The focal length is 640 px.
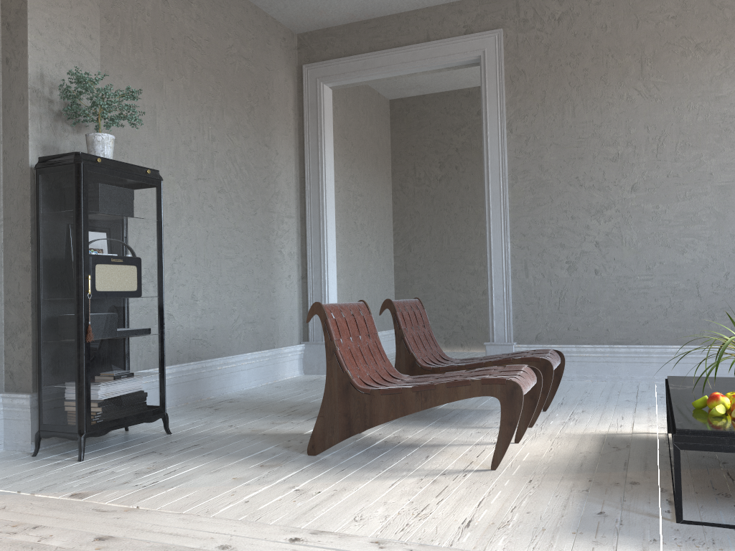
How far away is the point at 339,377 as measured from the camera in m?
2.91

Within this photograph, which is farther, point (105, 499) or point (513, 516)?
point (105, 499)

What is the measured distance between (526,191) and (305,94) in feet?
7.74

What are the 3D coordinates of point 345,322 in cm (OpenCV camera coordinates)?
(-24, 23, 308)

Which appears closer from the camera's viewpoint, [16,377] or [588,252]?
[16,377]

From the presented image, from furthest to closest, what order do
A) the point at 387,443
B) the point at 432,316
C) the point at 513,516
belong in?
the point at 432,316, the point at 387,443, the point at 513,516

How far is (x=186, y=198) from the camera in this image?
15.2 ft

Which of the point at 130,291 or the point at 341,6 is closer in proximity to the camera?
the point at 130,291

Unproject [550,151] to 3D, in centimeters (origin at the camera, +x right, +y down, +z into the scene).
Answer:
(129, -102, 526)

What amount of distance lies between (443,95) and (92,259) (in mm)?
5860

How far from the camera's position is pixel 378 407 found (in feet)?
9.30

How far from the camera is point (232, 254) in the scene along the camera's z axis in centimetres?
512

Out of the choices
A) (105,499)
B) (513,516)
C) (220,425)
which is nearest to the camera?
(513,516)

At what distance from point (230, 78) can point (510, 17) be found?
2.41m

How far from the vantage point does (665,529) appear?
6.39 ft

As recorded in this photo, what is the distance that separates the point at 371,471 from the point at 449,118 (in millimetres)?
6128

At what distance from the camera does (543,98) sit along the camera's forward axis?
529cm

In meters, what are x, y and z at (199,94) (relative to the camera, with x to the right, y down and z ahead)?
(-1.48, -1.37, 4.82)

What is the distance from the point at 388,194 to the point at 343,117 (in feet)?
4.71

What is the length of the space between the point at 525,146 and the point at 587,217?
0.80 meters

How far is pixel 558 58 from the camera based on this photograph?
5252mm

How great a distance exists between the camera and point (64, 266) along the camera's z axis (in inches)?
120

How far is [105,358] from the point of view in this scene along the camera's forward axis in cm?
312
